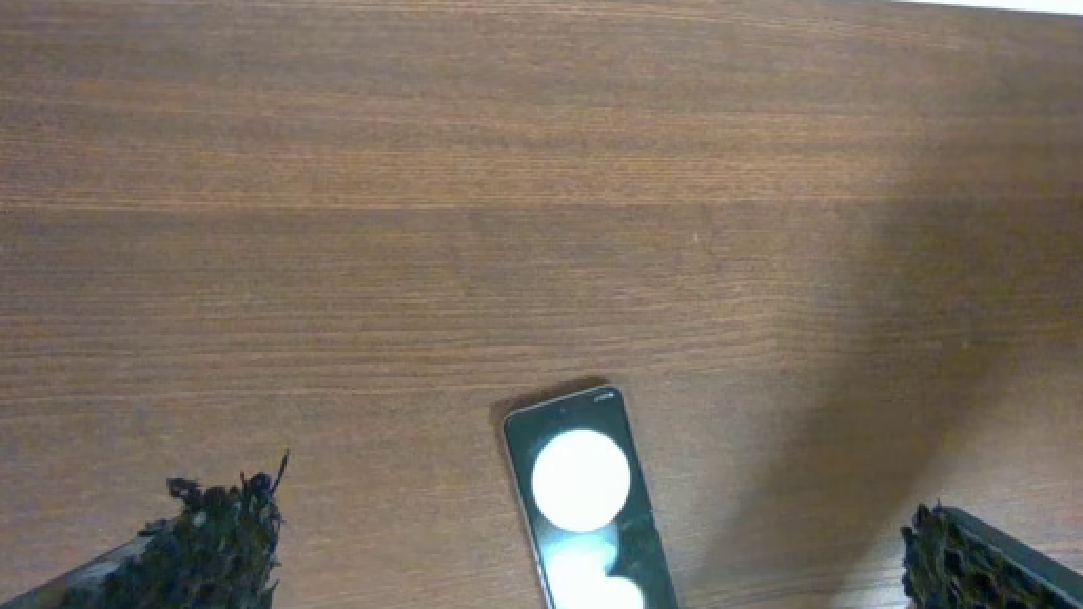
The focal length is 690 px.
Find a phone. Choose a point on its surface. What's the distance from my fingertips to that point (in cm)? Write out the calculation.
Where the fingertips would meet: pixel (599, 538), depth ≈ 9.5 cm
Phone: pixel (569, 435), depth ≈ 39.2 cm
Forward = object depth − fingertip depth = 39.2 − 9.5 = 29.7 cm
Right of the fingertips ≈ -2.0 cm
Down from the fingertips ≈ 4.6 cm
Total distance = √(forward² + right² + down²) = √(29.7² + (-2.0)² + 4.6²) = 30.1 cm
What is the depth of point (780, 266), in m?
0.443
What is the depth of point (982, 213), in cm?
48.7
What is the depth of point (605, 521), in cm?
39.0
